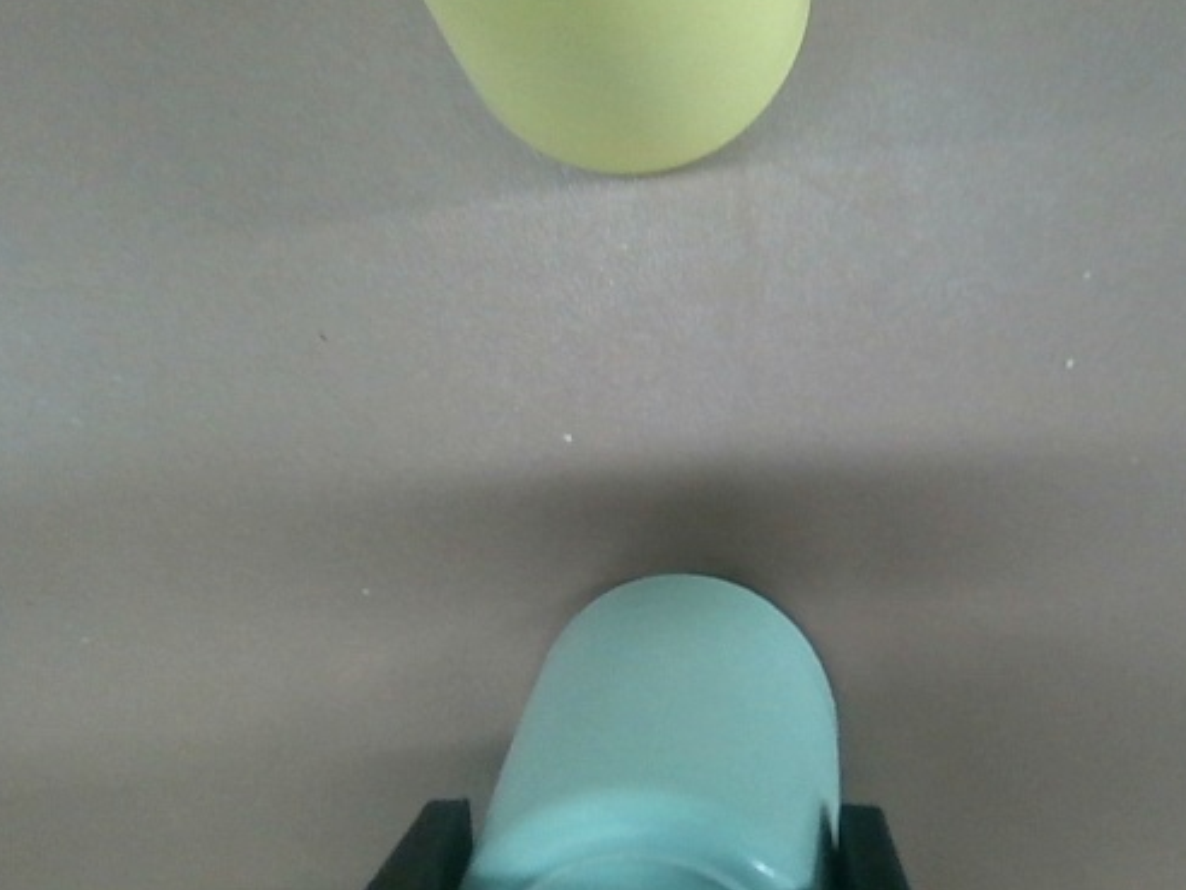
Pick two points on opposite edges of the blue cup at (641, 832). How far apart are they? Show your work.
Physical span ~ 5.1 cm
Edges: (483, 832), (830, 832)
Apparent span = 830 - 483 = 347 px
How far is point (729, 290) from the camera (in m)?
0.200
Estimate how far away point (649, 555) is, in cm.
20.9
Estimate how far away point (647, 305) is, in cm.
20.1
